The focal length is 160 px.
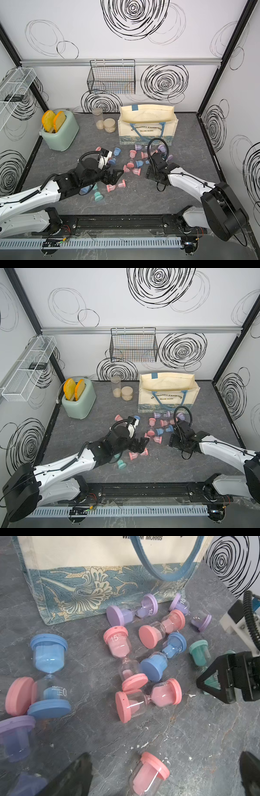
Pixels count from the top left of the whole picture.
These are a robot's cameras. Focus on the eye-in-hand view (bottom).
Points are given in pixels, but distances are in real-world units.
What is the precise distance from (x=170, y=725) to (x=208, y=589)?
445 mm

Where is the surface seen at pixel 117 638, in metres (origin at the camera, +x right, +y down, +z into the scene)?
(-0.018, -0.043, 0.271)

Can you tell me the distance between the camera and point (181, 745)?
249mm

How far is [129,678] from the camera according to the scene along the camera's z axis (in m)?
0.245

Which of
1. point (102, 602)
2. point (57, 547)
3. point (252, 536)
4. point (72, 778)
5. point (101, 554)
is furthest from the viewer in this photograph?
point (252, 536)

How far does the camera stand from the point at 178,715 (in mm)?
271

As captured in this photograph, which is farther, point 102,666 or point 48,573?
point 102,666

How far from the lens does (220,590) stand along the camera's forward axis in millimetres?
501

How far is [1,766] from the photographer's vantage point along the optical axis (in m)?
0.211

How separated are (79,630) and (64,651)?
0.206 ft

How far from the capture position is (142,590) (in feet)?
1.059

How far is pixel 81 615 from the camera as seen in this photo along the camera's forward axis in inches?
12.40

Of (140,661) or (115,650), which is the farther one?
(140,661)

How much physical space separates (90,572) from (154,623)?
0.129 metres

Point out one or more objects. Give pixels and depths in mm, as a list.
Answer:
- pink-capped hourglass (150, 772): 198 mm

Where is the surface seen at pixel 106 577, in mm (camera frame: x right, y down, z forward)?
(-35, -134, 270)

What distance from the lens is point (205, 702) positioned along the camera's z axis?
0.293 metres

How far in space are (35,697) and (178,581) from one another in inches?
13.40
